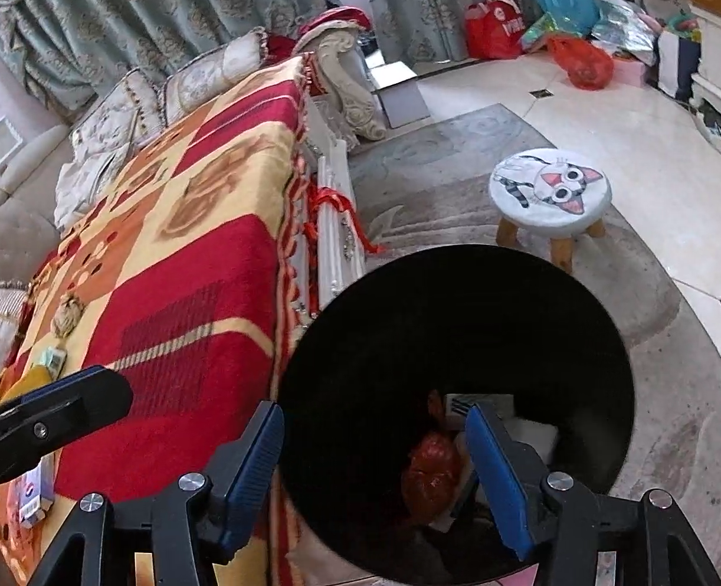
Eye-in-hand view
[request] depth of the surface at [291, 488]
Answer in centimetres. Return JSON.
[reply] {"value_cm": 17.8}
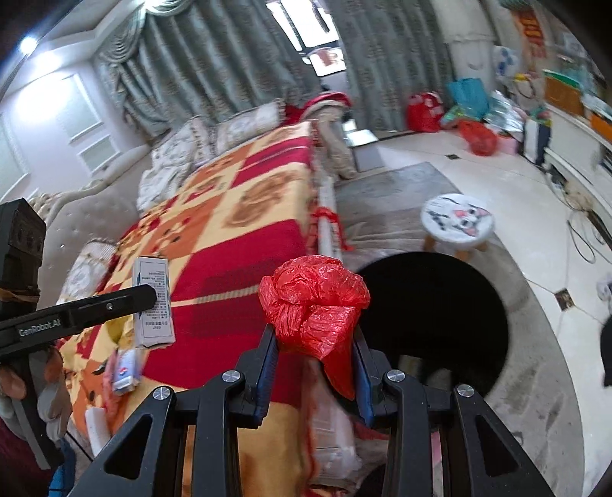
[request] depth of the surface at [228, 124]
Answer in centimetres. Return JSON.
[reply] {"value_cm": 156.9}
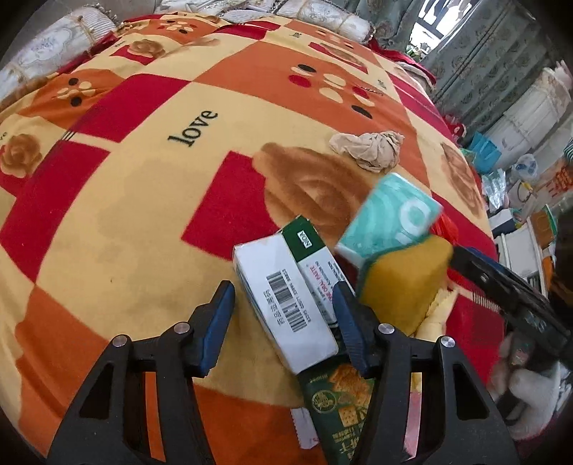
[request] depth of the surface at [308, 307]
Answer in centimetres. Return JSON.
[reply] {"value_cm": 10.6}
